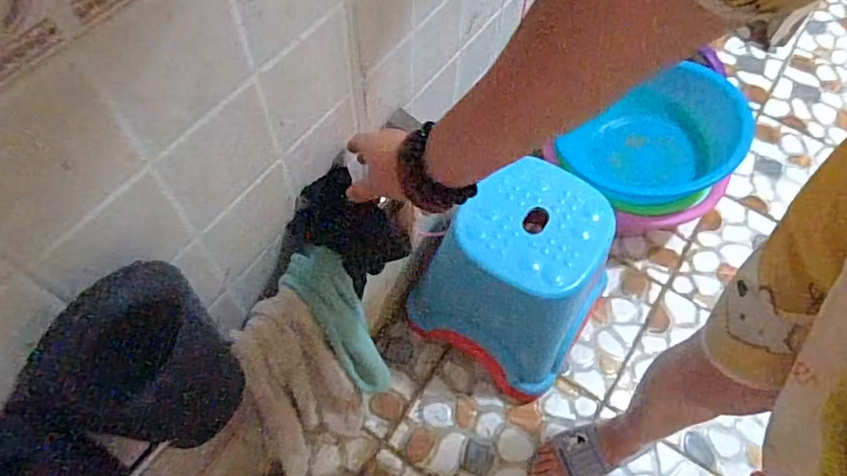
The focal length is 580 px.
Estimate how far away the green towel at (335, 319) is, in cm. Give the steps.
Edge pixels: (292, 254), (390, 384)
Actual size: about 18.3 cm
Size in pixels = sqrt((390 - 292)^2 + (384 - 254)^2) = 163 px
Distance = focal length * actual size / size in pixels = 580 * 18.3 / 163 = 65.1 cm
